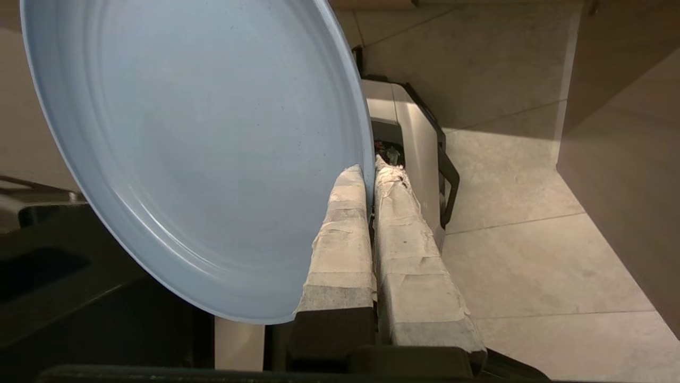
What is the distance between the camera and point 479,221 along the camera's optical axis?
1.134m

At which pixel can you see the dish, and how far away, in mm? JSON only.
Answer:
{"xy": [196, 149], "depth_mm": 193}

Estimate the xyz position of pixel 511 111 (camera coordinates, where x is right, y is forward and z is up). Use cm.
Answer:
(49.3, 98.9, 23.3)

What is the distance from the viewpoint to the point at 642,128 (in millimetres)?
459

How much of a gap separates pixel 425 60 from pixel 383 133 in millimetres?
314

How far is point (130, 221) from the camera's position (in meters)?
0.219

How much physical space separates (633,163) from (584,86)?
0.358m

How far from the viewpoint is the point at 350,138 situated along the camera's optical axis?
149mm

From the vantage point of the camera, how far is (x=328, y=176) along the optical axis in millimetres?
163

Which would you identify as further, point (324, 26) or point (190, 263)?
point (190, 263)

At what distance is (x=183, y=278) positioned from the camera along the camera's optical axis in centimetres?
21.6

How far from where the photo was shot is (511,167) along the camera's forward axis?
1.039m

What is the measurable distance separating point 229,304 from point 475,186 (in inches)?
40.46

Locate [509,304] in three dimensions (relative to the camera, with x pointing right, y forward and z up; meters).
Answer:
(0.588, 1.195, -0.388)

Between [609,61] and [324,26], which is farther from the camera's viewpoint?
[609,61]

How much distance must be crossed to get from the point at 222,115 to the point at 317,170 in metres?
0.059

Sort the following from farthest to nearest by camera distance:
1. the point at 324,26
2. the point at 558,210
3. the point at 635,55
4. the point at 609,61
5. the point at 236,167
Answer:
the point at 558,210 > the point at 609,61 > the point at 635,55 > the point at 236,167 > the point at 324,26

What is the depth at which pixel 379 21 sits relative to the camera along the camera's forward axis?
3.437 ft
